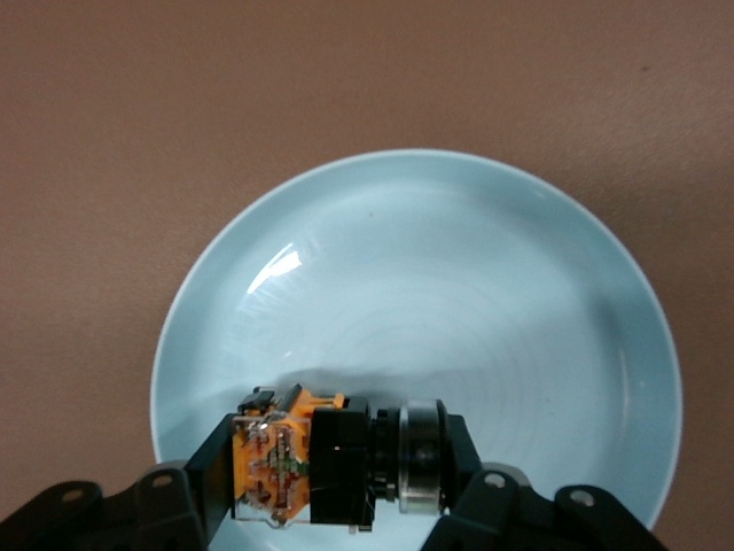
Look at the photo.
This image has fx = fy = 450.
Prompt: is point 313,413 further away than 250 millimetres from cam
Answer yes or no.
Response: no

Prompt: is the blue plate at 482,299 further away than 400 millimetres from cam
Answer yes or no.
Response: no

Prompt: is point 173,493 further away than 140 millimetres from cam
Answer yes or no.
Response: no

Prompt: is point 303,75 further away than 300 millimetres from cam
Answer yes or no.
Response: no

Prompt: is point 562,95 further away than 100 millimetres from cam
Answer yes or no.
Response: yes

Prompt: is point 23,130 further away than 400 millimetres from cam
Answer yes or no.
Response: no

